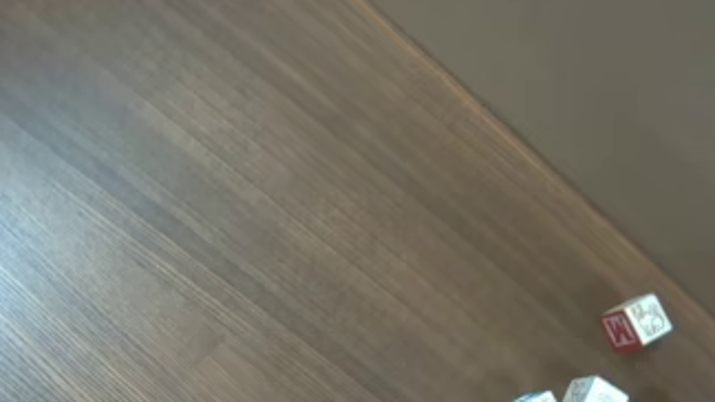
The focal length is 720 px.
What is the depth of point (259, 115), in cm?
53.2
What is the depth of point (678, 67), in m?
0.46
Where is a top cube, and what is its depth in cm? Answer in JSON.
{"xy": [634, 321], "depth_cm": 52.6}
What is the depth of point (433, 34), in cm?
56.4
